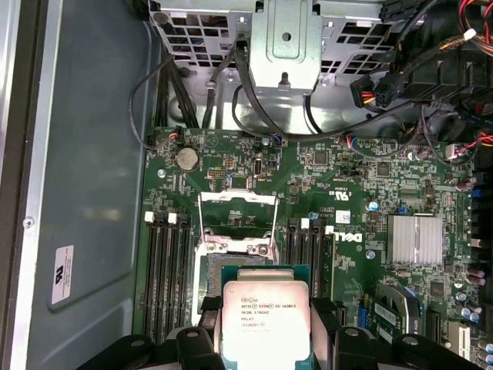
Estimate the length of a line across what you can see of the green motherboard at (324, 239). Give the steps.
True size ≈ 29.9 cm
Opposite edges: (140, 234), (467, 244)
Size in pixels = √((467 − 140)² + (244 − 234)²) = 327 px
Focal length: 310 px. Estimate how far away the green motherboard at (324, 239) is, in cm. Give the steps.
Depth = focal length × true size / size in pixels = 310 × 29.9 / 327 = 28.3 cm
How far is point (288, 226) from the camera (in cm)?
27.4
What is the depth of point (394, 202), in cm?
27.8
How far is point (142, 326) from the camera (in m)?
0.273
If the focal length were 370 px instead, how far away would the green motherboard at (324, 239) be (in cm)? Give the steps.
Depth = focal length × true size / size in pixels = 370 × 29.9 / 327 = 33.8 cm
